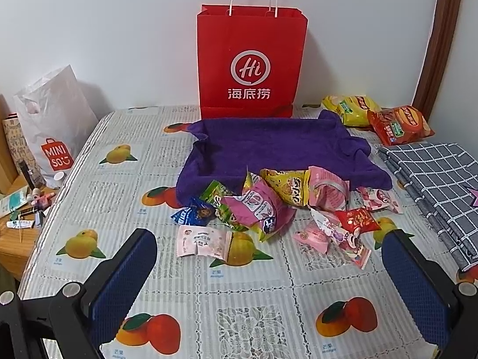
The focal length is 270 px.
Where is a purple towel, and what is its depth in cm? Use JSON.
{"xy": [229, 147], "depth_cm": 56.6}
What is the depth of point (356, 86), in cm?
77.3
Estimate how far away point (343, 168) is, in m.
0.53
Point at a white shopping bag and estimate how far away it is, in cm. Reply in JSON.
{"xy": [57, 119], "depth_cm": 50.6}
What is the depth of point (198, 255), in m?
0.35
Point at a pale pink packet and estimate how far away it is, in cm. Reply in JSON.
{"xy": [329, 193], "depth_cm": 41.6}
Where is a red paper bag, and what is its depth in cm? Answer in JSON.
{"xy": [251, 49], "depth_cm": 52.9}
